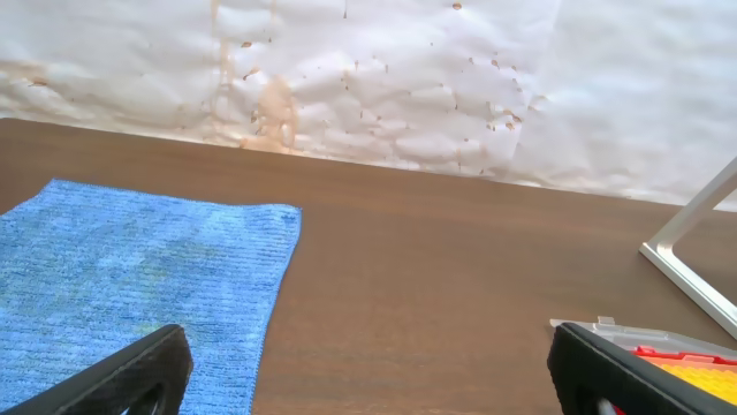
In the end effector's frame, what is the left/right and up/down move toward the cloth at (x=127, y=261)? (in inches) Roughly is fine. 9 in to the left; 5 in down.
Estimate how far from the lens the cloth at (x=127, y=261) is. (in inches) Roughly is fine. Approx. 14 in.
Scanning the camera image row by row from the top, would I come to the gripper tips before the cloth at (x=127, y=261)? No.
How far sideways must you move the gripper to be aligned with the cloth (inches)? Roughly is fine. 9 in to the left.
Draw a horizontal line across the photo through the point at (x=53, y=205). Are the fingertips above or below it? Below.
